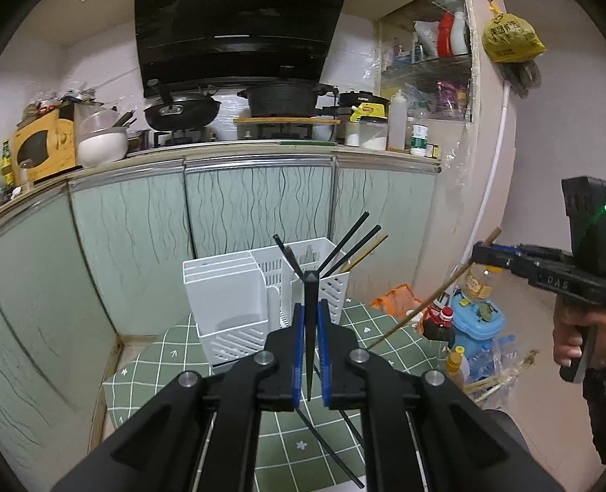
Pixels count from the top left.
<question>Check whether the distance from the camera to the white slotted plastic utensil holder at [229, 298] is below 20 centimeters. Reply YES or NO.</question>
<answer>NO.</answer>
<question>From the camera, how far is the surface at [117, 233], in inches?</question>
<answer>24.5 inches.</answer>
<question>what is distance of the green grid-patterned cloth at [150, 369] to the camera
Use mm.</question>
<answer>The depth is 327 millimeters.</answer>
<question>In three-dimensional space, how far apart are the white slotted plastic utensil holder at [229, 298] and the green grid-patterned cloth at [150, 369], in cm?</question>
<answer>Around 22.5 centimeters, point to point.</answer>
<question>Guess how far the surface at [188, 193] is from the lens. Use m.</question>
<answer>Estimated at 0.647 meters.</answer>
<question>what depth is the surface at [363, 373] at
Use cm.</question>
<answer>The depth is 6.9 centimeters.</answer>
